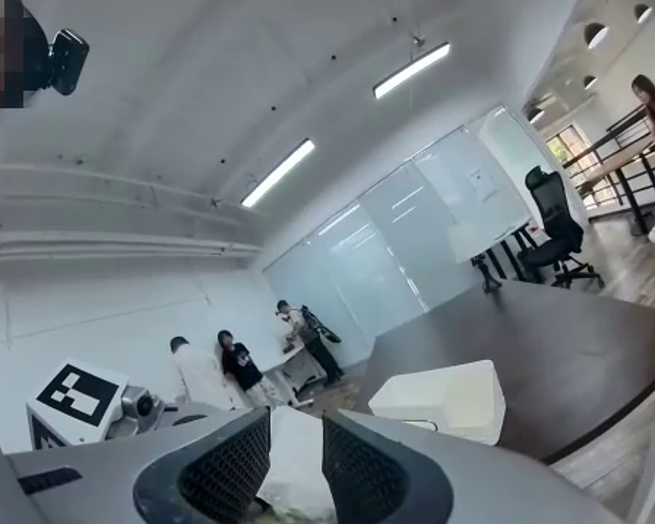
From the lens, the spot at (459,419) is about 28 centimetres away.
Measured from the camera, the white lidded container located at (443,400) is 31 centimetres away.
The Euclidean distance from the white lidded container located at (443,400) to the spot at (239,252) measures 372 centimetres.
Along the camera's viewing axis, the spot at (396,217) is 339 centimetres out.
Seen from the camera, the spot at (423,211) lies at a depth of 328 centimetres.
The camera sees the spot at (375,207) at a depth of 349 centimetres.
Seen from the camera, the spot at (339,287) lies at a depth of 365 centimetres.
